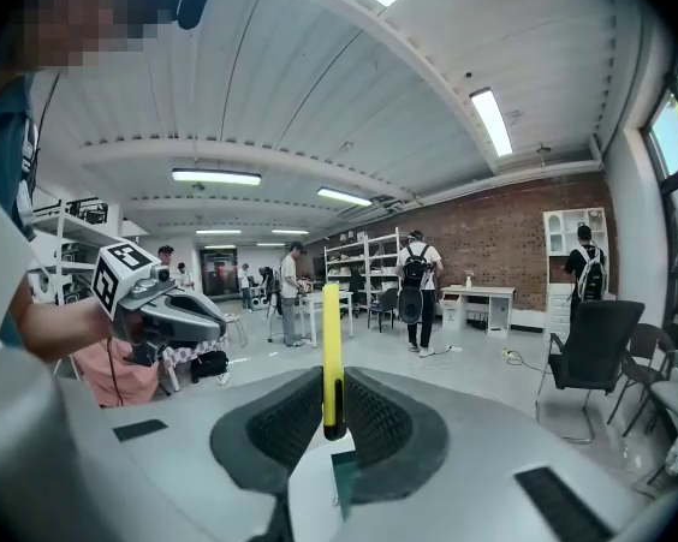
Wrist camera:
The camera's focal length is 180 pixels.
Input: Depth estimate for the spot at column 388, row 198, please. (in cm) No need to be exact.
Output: That's 449 cm.
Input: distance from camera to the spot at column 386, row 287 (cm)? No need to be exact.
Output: 445 cm.
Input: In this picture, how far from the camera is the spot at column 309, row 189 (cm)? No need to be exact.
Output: I'd say 398 cm.
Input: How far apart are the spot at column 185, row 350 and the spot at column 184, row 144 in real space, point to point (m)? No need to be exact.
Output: Roughly 2.62 m in a straight line.
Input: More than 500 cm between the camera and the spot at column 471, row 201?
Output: No
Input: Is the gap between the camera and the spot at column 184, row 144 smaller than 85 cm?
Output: No
